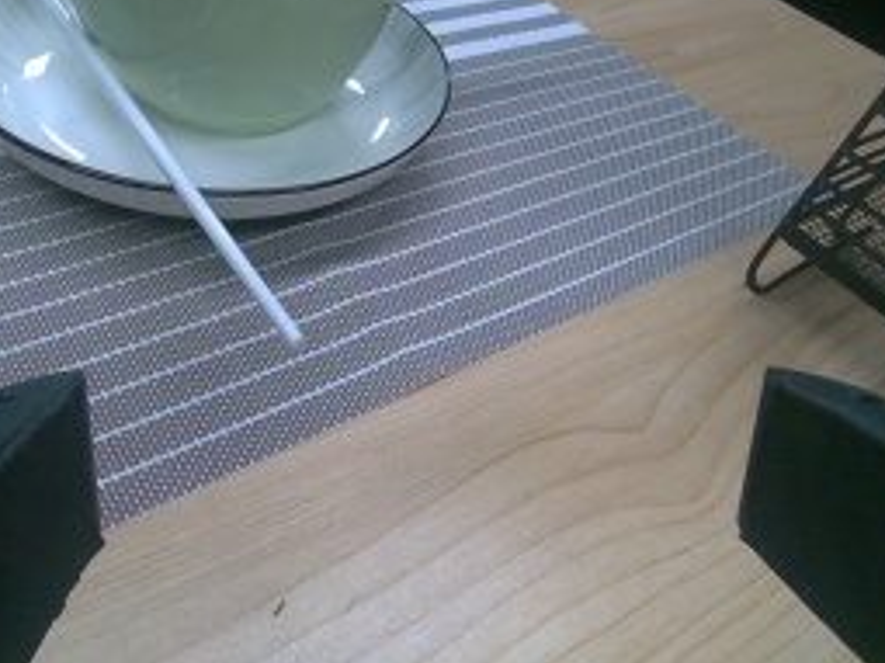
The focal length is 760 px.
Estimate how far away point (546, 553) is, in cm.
19.3
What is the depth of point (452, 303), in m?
0.247
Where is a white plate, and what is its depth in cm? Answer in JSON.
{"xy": [12, 71], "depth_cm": 27.4}
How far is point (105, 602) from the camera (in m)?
0.169
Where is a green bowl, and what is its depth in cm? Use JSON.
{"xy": [230, 43], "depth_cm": 22.6}
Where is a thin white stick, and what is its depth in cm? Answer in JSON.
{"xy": [64, 15], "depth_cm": 25.5}
